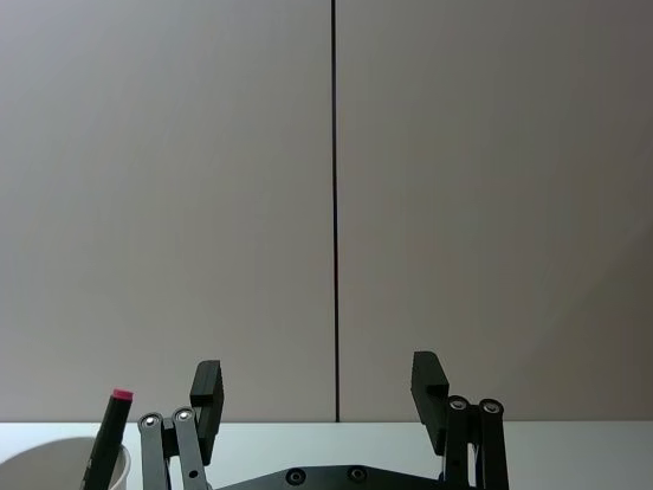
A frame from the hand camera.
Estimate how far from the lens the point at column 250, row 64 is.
Around 47.0 centimetres.
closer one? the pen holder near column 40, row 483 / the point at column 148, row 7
The pen holder near column 40, row 483 is the nearer one.
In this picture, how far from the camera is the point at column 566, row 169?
About 48.7 centimetres from the camera.
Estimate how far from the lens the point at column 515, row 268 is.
Approximately 50.7 centimetres.
